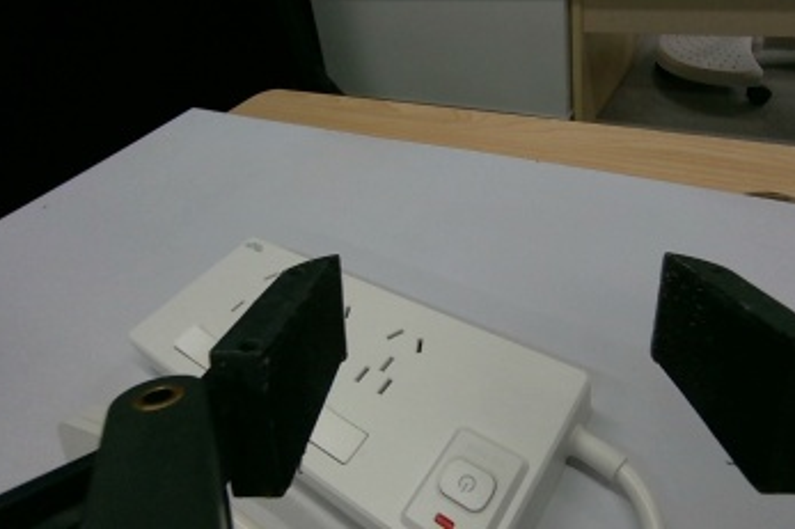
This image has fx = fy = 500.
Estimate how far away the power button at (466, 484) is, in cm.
16.4
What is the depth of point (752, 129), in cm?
136.8
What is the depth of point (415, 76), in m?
1.56
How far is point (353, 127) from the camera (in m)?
0.48
